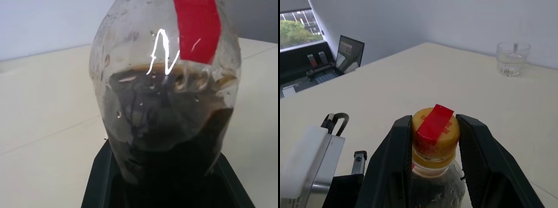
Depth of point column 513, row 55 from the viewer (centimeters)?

45.8

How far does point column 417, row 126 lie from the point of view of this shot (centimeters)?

8.5

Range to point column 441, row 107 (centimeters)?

9.5

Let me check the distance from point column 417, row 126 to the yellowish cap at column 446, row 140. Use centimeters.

1.6

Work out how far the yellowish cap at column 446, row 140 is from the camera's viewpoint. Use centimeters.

8.1

